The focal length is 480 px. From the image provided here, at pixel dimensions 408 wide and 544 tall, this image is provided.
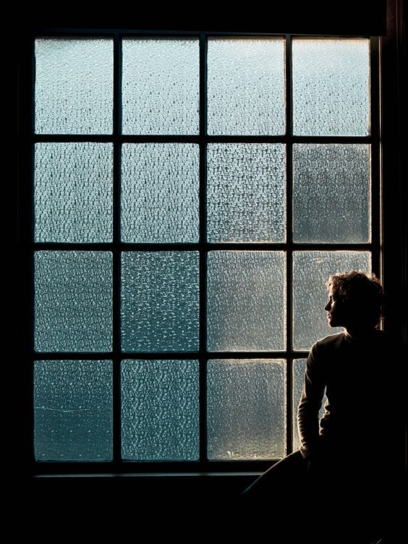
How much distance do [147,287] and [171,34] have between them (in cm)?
107

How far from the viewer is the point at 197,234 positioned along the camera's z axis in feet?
6.70

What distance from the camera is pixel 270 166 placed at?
6.72ft

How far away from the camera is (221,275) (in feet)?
6.73

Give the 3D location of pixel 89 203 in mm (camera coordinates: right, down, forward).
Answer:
(-483, -288, 2035)

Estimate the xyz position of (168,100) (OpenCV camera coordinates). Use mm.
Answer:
(-148, -726, 2041)

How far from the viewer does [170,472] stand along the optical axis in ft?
6.62

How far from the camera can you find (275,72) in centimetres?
205

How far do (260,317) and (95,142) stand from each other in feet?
3.32

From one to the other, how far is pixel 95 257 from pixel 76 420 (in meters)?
0.70

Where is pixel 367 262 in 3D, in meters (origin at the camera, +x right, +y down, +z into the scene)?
(0.70, -0.04, 2.06)

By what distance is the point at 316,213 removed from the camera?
2055 millimetres

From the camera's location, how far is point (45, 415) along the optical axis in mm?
2041

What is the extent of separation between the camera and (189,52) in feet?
6.69

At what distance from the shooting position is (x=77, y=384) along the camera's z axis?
6.71 feet

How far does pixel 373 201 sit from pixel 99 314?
1.25 m

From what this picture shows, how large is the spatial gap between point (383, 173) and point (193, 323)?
39.4 inches

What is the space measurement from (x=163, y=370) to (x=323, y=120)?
1.26 meters
